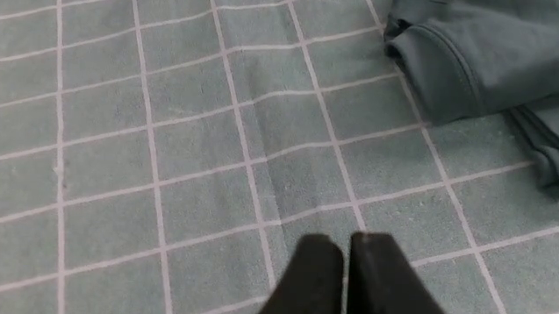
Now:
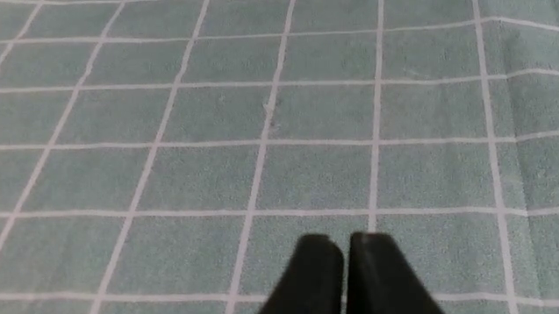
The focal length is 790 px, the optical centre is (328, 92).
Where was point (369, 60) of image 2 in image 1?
[138, 105]
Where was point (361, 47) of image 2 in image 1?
[130, 94]
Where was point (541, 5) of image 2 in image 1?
[273, 25]
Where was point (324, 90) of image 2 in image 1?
[104, 144]
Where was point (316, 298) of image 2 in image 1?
on the gripper
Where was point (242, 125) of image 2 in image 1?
[38, 192]
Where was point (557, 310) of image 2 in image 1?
hidden
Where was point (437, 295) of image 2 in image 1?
[221, 307]
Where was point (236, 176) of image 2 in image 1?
[43, 242]
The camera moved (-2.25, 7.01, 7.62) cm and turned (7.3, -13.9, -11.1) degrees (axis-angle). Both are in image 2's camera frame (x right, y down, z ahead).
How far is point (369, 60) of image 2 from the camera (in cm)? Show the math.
Same point in image 1: (138, 105)
Lens distortion: small
Without the rotation = (138, 105) rotated by (-7.3, 13.9, 11.1) degrees = (323, 187)
Parallax in y = 187 - 60 = 127 px
Pixels from centre = 187 - 92 = 95 px
Depth = (focal length * move down - pixels from centre * move ahead) / parallax = (790 * 7.01 - 95 * 7.62) / 127 = (5537.9 - 723.9) / 127 = 4814 / 127 = 37.9 cm
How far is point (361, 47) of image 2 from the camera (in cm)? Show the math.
Same point in image 1: (130, 94)
Lens distortion: small
Without the rotation = (130, 94) rotated by (-7.3, 13.9, 11.1) degrees = (318, 174)
Parallax in y = 174 - 47 = 127 px
Pixels from centre = 174 - 92 = 82 px
Depth = (focal length * move down - pixels from centre * move ahead) / parallax = (790 * 7.01 - 82 * 7.62) / 127 = (5537.9 - 624.84) / 127 = 4913.06 / 127 = 38.7 cm
